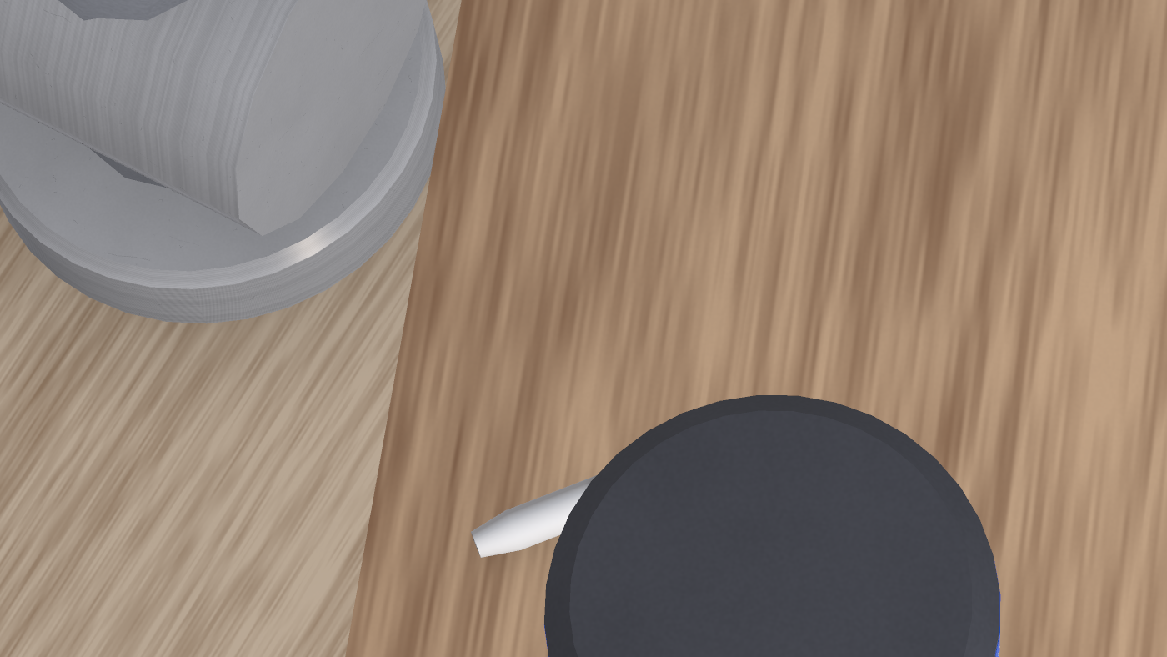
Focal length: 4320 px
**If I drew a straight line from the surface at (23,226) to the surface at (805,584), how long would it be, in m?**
0.69 meters

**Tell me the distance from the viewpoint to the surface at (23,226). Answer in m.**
1.28 meters

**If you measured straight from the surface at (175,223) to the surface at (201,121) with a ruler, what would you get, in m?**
0.09 meters

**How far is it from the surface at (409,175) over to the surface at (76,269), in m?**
0.10 meters

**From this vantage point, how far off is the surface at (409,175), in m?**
1.29 meters

